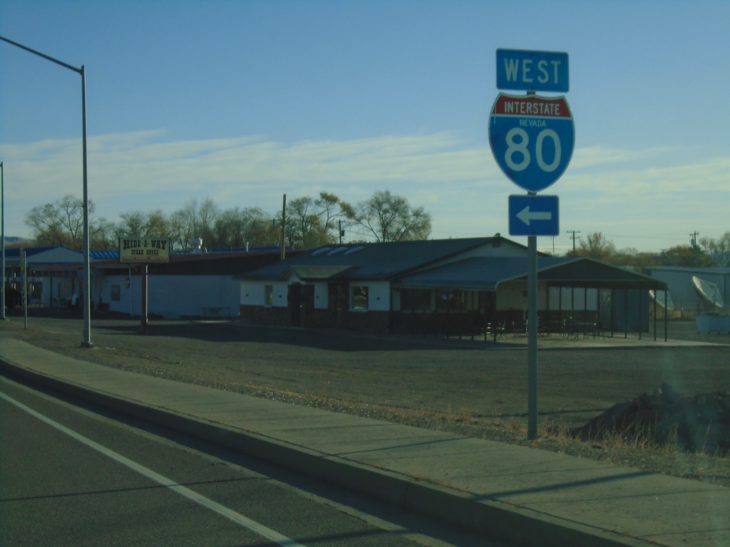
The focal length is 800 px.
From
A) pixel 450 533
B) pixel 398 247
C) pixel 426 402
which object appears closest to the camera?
pixel 450 533

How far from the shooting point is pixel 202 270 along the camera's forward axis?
2231 inches

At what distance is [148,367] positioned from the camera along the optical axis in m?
19.5

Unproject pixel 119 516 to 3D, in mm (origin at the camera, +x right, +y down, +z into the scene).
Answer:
(-2111, 2086, 6852)

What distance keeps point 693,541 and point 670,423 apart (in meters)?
6.35

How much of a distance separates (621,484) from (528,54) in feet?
15.5

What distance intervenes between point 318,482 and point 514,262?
31.5 metres

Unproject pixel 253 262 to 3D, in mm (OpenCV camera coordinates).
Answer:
(-8134, -806, 58125)

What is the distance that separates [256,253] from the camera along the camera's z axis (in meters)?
58.3

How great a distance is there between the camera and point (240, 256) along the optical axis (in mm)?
57781

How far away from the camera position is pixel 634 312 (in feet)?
142

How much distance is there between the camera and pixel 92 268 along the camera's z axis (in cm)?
5975

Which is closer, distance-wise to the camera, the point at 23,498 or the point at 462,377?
the point at 23,498

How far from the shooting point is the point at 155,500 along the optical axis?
7.36 metres

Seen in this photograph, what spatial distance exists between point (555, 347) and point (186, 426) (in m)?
24.5

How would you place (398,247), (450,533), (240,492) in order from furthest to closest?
(398,247) > (240,492) > (450,533)

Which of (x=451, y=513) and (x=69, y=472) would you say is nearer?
(x=451, y=513)

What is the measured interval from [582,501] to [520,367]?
1828 centimetres

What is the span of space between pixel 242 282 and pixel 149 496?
139 feet

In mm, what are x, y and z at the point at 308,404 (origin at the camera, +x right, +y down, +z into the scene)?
(-909, 2097, 12781)

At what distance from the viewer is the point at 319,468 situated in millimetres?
8281

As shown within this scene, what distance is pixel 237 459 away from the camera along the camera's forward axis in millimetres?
9258

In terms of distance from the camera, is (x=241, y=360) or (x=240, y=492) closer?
(x=240, y=492)
